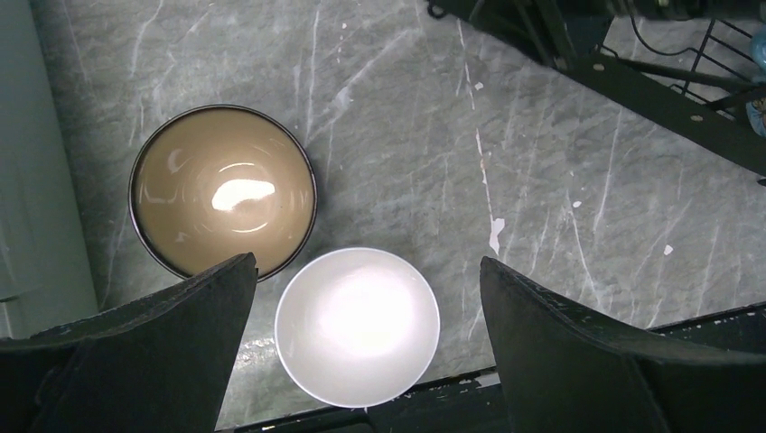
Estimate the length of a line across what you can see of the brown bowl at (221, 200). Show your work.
Real span ≈ 12.1 cm
Edge pixels: (129, 188), (315, 195)
Span in the image = √((315 − 129)² + (195 − 188)²) = 186 px
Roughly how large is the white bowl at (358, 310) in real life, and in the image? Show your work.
Real span ≈ 11.8 cm
Edge pixels: (275, 327), (439, 327)
Span in the image = 439 − 275 = 164 px
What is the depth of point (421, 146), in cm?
34.3
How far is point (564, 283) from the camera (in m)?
0.364
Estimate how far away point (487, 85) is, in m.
0.347
